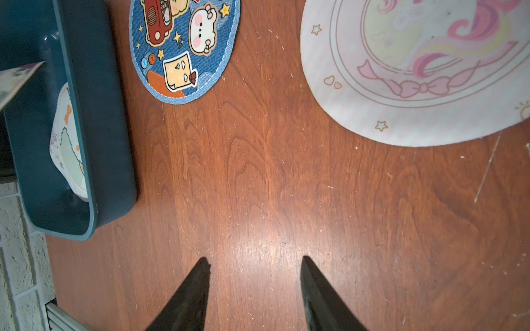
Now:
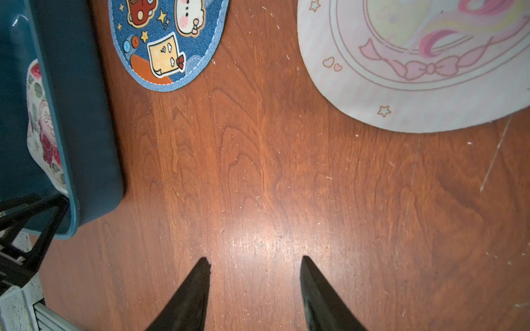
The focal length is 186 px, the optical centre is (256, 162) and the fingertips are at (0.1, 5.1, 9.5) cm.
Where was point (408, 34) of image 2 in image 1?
[402, 56]
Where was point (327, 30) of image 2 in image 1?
[328, 51]
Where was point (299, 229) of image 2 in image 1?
[302, 235]
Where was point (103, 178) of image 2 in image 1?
[118, 184]
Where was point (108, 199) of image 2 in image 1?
[122, 203]
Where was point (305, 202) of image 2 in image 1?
[307, 209]
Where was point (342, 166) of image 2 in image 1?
[342, 176]
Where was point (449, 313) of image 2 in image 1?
[448, 321]
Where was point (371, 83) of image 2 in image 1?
[369, 100]
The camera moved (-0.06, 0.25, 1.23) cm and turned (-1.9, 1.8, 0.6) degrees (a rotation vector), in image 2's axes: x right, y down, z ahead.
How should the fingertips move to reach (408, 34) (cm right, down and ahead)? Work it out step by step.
Same point in image 1: (402, 56)
Lens distortion: small
With the camera's turn undone = (402, 56) rotated by (1.9, -1.8, -0.6) degrees = (394, 49)
Parallax in y = 49 − 34 = 15 px
Pixels from centre = 49 − 162 = -113 px
Depth = (focal length × move down − pixels from centre × move ahead) / parallax = (186 × 0.25 − (-113) × 1.23) / 15 = (46.5 − (-138.99)) / 15 = 185.49 / 15 = 12.4 cm
Right of the camera ≈ 10.2 cm
Down from the camera ≈ -8.0 cm
From the fingertips = (right, down, depth) − fingertips = (10.2, -8.0, 12.4) − (0.1, 5.1, 9.5) = (10.1, -13.1, 2.9) cm
Between the fingers? no
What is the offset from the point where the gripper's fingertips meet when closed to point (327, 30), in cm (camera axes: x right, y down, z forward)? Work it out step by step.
Same point in image 1: (328, 51)
Lens distortion: small
With the camera's turn undone = (328, 51) rotated by (1.9, -1.8, -0.6) degrees = (322, 43)
Parallax in y = 43 − 30 = 13 px
Pixels from centre = 43 − 162 = -119 px
Depth = (focal length × move down − pixels from centre × move ahead) / parallax = (186 × 0.25 − (-119) × 1.23) / 13 = (46.5 − (-146.37)) / 13 = 192.87 / 13 = 14.8 cm
Right of the camera ≈ 5.7 cm
Down from the camera ≈ -9.8 cm
From the fingertips = (right, down, depth) − fingertips = (5.7, -9.8, 14.8) − (0.1, 5.1, 9.5) = (5.6, -14.9, 5.3) cm
Between the fingers? no
